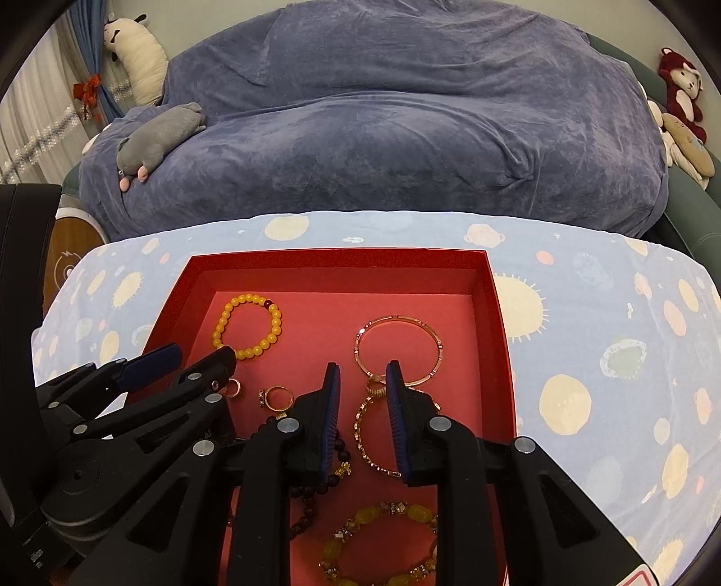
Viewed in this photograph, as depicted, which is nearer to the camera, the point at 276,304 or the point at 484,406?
the point at 484,406

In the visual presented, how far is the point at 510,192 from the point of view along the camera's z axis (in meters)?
0.61

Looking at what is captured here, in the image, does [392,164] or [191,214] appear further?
[191,214]

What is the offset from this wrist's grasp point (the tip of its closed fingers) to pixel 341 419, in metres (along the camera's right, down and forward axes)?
(-0.014, 0.038, 0.039)

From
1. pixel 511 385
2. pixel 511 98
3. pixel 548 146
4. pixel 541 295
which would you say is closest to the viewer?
pixel 511 385

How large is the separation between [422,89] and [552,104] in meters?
0.45

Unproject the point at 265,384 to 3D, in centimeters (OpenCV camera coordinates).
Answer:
(-6.9, 5.8, 18.7)

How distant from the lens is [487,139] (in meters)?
0.55

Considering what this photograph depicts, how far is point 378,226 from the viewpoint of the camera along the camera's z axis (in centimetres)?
27.6

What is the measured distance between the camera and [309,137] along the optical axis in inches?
24.09

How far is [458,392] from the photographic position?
0.17m

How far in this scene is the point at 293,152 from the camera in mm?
618

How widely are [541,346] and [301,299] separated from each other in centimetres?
19.5

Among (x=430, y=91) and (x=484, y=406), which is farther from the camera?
(x=430, y=91)

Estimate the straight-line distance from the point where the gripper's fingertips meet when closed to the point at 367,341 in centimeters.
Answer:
7.0

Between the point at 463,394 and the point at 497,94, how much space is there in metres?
1.00

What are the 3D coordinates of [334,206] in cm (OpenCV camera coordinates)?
(-7.3, -25.8, 70.8)

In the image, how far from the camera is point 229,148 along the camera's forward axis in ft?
2.18

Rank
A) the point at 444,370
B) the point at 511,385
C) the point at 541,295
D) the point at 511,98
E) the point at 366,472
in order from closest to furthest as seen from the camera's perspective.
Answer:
the point at 511,385
the point at 366,472
the point at 444,370
the point at 541,295
the point at 511,98

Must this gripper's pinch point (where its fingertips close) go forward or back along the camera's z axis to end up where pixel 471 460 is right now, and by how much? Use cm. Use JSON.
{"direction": "back", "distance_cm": 7.1}

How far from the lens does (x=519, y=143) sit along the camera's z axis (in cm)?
52.7

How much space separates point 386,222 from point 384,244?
3.2cm

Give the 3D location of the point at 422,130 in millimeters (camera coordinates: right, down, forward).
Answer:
(145, -416, 567)

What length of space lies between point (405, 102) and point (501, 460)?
0.85 m

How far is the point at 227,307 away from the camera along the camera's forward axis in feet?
0.74

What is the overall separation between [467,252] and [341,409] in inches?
5.21

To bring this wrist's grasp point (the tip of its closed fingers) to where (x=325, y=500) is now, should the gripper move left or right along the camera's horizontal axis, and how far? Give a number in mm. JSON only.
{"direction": "left", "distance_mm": 23}
